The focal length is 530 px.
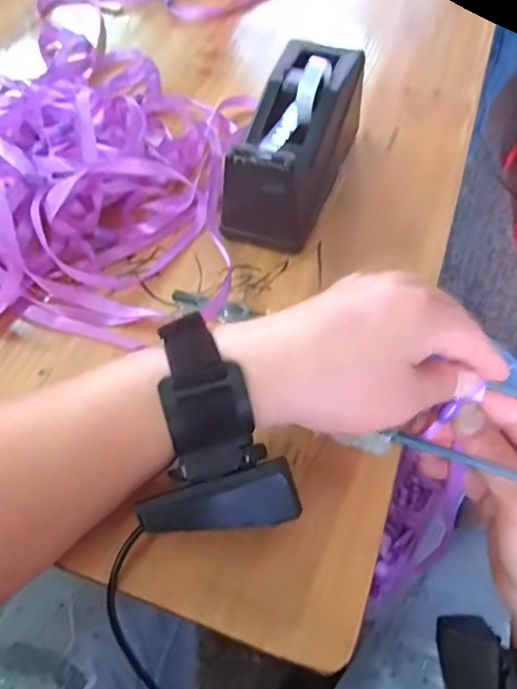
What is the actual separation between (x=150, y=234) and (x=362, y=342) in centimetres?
20.1

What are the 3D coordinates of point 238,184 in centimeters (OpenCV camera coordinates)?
(-1.3, -10.0, 33.3)

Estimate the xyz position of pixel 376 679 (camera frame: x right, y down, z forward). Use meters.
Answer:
(0.106, 0.301, 0.478)

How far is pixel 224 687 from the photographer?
82.4 cm

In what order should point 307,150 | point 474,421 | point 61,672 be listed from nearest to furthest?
point 474,421, point 307,150, point 61,672

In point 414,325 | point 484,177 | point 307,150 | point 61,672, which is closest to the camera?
point 414,325

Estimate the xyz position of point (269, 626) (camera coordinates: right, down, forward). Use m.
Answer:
(0.005, 0.125, 0.236)

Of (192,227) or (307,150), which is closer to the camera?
(307,150)

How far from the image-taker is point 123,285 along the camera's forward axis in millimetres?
350

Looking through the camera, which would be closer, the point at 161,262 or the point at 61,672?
the point at 161,262

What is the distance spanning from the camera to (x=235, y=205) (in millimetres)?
344

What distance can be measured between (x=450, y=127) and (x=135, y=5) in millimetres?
383

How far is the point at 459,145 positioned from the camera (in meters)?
0.420

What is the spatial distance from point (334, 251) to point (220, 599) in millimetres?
228

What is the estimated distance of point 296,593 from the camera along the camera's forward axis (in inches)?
9.61

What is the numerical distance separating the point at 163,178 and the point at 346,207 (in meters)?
0.137

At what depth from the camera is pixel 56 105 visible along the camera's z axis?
0.409 metres

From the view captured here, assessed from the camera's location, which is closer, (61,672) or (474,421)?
(474,421)

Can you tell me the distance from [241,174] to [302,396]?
16.4 centimetres

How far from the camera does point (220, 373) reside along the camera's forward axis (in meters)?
0.217

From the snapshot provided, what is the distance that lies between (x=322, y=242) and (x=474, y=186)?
1.270 m

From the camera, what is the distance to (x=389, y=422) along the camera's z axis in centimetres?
24.4

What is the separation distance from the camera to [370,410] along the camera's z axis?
238 mm
